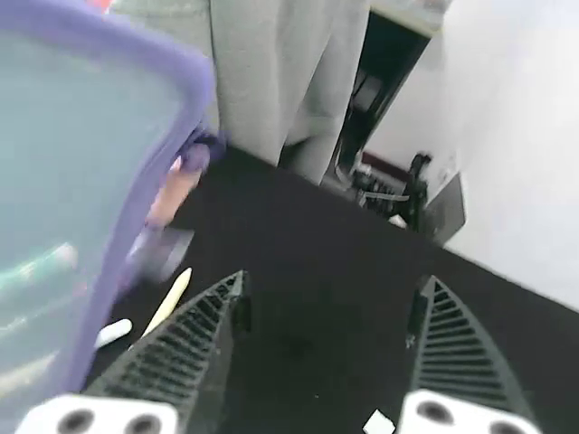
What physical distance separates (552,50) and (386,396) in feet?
3.532

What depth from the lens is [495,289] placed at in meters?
0.483

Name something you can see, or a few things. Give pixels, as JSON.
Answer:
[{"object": "yellow pen", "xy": [169, 306]}]

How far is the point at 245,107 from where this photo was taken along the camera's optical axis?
1.796 feet

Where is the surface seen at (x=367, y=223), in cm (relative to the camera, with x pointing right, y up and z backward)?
(10.0, -1.4, -49.3)

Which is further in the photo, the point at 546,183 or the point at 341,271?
the point at 546,183

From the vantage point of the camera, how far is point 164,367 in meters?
0.086

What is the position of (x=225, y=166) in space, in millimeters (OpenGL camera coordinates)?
(-69, 54, -481)

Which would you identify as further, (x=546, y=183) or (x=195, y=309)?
(x=546, y=183)

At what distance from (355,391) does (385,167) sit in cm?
157.5

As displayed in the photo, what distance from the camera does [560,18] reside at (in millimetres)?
1070

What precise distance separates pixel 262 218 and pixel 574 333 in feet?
1.258

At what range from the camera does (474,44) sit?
1.466m

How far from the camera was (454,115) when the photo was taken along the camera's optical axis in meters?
1.622

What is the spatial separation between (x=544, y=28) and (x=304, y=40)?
91.2 cm

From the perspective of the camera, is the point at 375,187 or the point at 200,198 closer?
the point at 200,198

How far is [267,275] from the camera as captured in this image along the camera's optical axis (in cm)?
40.0

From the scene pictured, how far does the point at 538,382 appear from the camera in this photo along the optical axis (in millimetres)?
414
